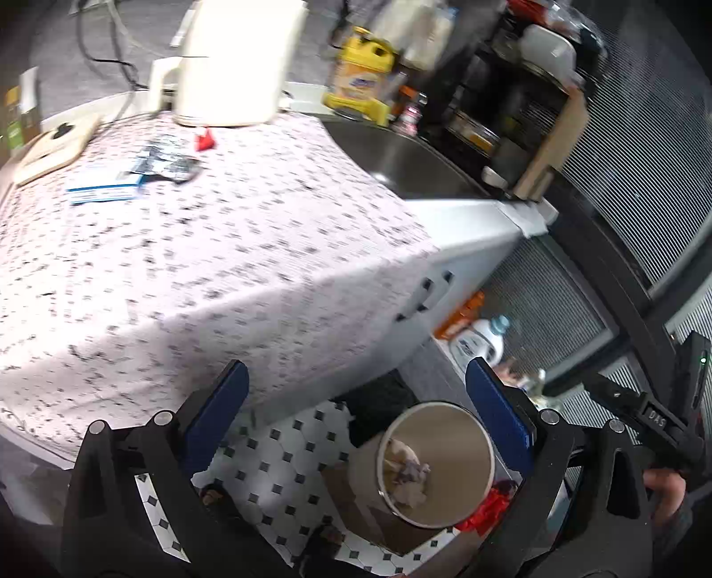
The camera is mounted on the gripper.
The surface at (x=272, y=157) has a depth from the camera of 14 in.
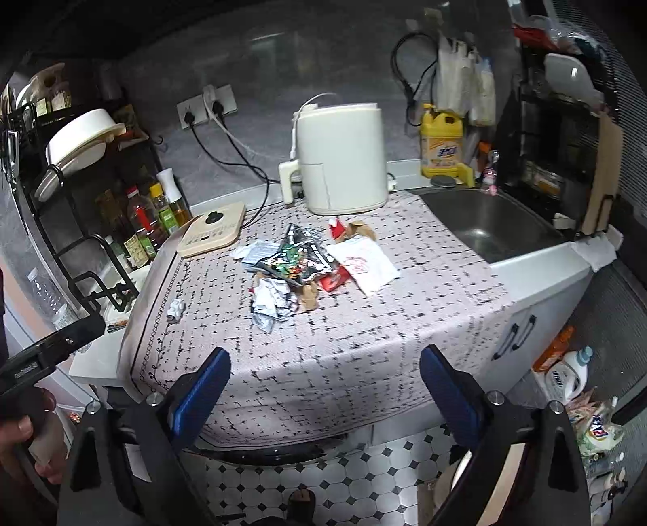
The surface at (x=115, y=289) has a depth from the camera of 15 in.
